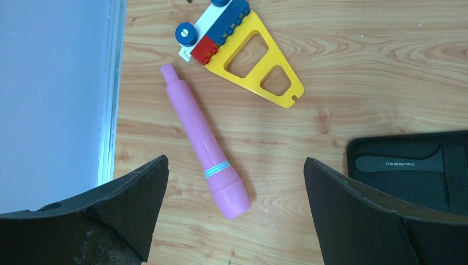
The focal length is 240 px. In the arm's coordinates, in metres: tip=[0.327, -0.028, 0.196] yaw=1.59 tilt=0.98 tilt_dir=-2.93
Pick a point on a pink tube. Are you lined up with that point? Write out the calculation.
Pink tube: pixel (228, 190)
Going straight down, the gripper lands at: (273, 155)
Error right in the picture ≈ -0.051 m
Error up in the picture ≈ -0.043 m
Picture right, in the arm's axes = (cos(yaw), sin(yaw)) = (cos(1.59), sin(1.59)) = (-0.019, 1.000)
Picture up, in the arm's axes = (-sin(yaw), cos(yaw)) = (-1.000, -0.019)
Move = error right · picture right + error up · picture up = -0.051 · (-0.019, 1.000) + (-0.043) · (-1.000, -0.019) = (0.044, -0.050) m
Target = tip + move = (0.327, -0.028) + (0.044, -0.050) = (0.371, -0.078) m
Length of the move = √(0.044² + (-0.050)²) = 0.067 m
Lined up (within 0.02 m)? 0.067 ≥ 0.02, so no
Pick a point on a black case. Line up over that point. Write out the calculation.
Black case: pixel (427, 182)
Going straight down, the gripper lands at: (273, 155)
Error right in the picture ≈ 0.179 m
Error up in the picture ≈ -0.027 m
Picture right, in the arm's axes = (cos(yaw), sin(yaw)) = (cos(1.59), sin(1.59)) = (-0.019, 1.000)
Picture up, in the arm's axes = (-sin(yaw), cos(yaw)) = (-1.000, -0.019)
Move = error right · picture right + error up · picture up = 0.179 · (-0.019, 1.000) + (-0.027) · (-1.000, -0.019) = (0.024, 0.180) m
Target = tip + move = (0.327, -0.028) + (0.024, 0.180) = (0.351, 0.152) m
Length of the move = √(0.024² + 0.180²) = 0.182 m
Lined up before the move (within 0.02 m)? 0.182 ≥ 0.02, so no
